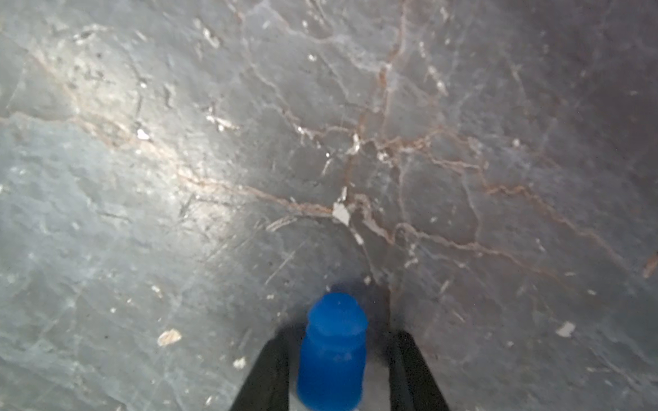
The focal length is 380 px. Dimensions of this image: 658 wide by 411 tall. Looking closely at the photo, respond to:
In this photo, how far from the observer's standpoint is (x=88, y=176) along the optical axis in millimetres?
88

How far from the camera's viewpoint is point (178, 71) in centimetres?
7.9

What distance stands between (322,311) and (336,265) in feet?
0.036

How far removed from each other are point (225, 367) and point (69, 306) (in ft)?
0.137

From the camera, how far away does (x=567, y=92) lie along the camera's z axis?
0.260 feet

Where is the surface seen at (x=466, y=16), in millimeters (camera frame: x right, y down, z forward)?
(29, -37, 74)

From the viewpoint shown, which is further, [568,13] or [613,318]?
[613,318]

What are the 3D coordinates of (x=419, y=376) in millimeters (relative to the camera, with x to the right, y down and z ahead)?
(19, 32, 83)

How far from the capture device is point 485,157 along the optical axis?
8.5 centimetres

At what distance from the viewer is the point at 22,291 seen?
0.325 feet

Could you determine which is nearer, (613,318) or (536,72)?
(536,72)

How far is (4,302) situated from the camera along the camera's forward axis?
10.0cm

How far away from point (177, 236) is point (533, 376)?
0.098 meters

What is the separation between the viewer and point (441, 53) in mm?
77

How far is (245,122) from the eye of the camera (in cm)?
8.3

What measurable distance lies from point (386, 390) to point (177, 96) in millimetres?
88

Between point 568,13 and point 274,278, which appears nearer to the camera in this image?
point 568,13

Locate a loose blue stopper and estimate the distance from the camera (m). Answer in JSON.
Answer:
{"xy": [331, 364], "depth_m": 0.094}
